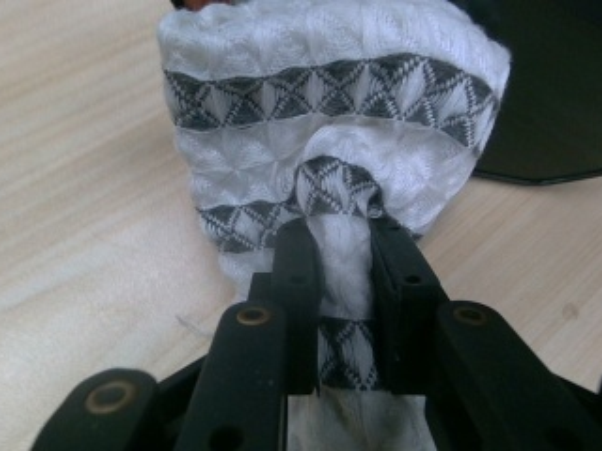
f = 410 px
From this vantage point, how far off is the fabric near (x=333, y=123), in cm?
8.2
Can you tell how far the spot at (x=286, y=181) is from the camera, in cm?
8.8
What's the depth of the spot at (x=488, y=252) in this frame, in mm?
147
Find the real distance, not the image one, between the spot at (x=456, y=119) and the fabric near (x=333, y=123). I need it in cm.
2.5
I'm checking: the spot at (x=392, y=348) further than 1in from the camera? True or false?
true
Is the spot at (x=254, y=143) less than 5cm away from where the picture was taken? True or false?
false
